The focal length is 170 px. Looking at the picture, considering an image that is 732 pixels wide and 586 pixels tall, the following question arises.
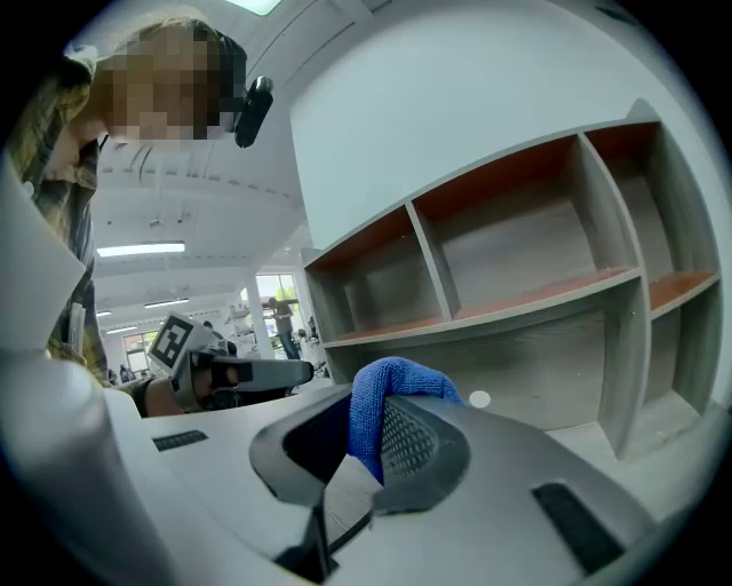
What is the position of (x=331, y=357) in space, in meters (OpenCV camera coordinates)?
(-0.092, 0.162, 0.434)

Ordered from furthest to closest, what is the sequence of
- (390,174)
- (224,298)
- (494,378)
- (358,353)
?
(224,298) → (358,353) → (390,174) → (494,378)

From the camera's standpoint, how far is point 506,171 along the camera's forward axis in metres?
0.197

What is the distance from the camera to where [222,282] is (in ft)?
11.204

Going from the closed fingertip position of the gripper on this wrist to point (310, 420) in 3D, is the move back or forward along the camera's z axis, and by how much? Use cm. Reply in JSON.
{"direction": "back", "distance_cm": 4.3}

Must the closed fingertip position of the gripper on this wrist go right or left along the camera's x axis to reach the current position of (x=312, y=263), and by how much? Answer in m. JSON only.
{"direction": "left", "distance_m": 0.130}

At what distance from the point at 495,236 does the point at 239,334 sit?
4390mm

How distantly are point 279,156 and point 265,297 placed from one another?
2.991 meters

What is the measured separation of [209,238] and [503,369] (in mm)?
3514

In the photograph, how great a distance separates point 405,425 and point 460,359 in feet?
1.186

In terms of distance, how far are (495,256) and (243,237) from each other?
336.4cm

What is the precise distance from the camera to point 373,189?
441mm

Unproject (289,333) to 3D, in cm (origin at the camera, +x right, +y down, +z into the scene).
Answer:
(-154.6, 76.9, 330.2)

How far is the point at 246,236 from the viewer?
251.9cm

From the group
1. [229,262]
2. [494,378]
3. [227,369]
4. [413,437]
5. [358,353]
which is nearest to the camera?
[413,437]

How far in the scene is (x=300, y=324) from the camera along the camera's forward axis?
3.881 m

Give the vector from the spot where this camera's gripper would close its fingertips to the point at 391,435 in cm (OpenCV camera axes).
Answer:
(2.1, 2.2, -2.9)

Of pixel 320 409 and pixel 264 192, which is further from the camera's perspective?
pixel 264 192

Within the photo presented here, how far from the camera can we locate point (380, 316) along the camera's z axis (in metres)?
0.475

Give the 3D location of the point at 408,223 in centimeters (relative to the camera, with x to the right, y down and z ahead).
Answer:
(9.1, -15.4, 34.6)

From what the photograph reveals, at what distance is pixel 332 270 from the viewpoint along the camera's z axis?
0.507 meters

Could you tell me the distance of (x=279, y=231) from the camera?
2629 mm

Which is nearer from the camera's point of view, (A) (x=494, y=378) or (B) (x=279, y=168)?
(A) (x=494, y=378)

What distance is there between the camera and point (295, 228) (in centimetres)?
245.2

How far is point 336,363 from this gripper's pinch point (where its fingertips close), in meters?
0.366

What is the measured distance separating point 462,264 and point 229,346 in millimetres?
437

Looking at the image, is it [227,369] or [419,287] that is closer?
[227,369]
